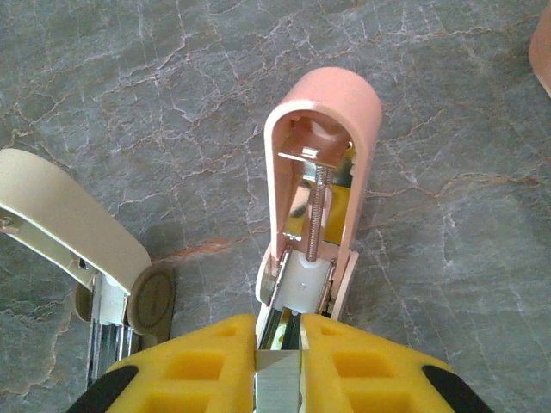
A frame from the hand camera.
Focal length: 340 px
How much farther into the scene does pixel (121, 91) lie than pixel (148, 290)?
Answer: 3.9 cm
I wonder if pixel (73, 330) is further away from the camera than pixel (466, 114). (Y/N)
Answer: Y
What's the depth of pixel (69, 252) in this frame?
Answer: 11.3 cm
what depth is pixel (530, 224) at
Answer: 10.8 cm
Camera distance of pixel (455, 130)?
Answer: 11.8 cm
